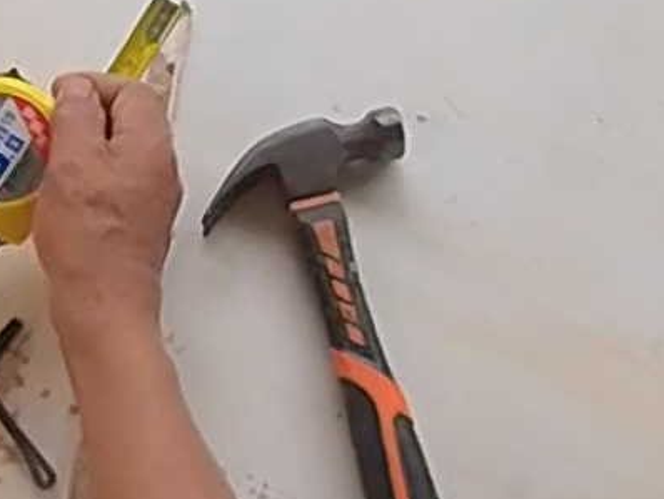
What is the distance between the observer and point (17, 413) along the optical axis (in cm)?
51.8

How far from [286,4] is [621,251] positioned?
0.723 ft

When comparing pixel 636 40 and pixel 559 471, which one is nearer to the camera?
pixel 559 471

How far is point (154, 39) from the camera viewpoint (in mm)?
529

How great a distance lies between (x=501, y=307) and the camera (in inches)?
21.89

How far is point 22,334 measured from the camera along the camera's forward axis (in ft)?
1.736

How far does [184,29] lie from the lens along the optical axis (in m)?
0.584

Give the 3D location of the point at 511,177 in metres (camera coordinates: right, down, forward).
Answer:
(0.092, -0.037, 0.580)

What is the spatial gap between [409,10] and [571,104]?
10.1 centimetres

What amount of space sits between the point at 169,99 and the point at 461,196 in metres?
0.158

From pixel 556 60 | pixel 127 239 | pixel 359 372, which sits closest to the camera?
pixel 127 239

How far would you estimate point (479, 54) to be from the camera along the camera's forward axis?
60.5 centimetres

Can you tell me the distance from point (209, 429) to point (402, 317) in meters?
0.112

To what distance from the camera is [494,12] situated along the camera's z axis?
2.008 feet

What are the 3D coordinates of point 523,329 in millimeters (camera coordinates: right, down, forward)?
(94, 40, 551)

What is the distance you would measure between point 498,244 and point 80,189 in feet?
0.723

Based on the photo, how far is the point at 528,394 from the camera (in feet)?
1.773

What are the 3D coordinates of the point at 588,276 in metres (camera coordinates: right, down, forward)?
(0.127, 0.014, 0.559)

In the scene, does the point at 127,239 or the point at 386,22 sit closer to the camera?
the point at 127,239

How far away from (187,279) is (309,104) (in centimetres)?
11.6

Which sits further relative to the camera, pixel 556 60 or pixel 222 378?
pixel 556 60

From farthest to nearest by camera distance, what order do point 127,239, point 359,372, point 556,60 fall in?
point 556,60 > point 359,372 > point 127,239

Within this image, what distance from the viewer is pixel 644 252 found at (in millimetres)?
564
